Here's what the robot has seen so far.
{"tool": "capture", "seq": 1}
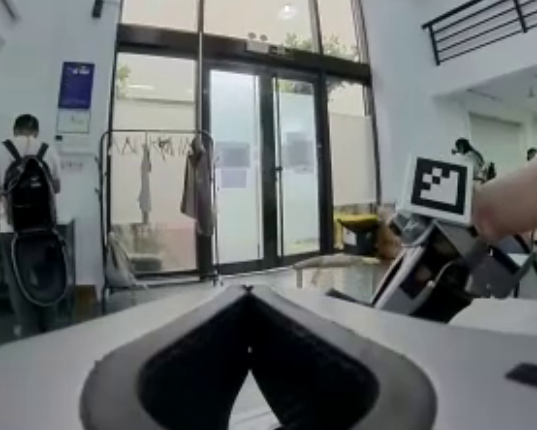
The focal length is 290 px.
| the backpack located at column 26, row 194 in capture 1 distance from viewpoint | 4.7 feet |
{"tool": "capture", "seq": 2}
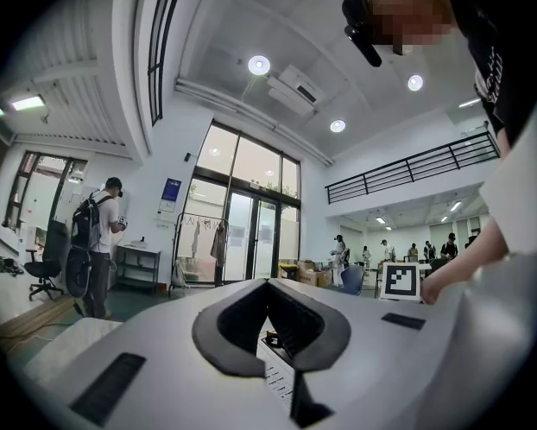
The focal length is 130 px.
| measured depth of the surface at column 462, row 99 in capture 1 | 13.9 feet |
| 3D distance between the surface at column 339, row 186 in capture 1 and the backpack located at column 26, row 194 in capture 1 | 10.7 feet |
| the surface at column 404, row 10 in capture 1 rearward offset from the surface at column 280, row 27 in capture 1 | 1.7 feet |
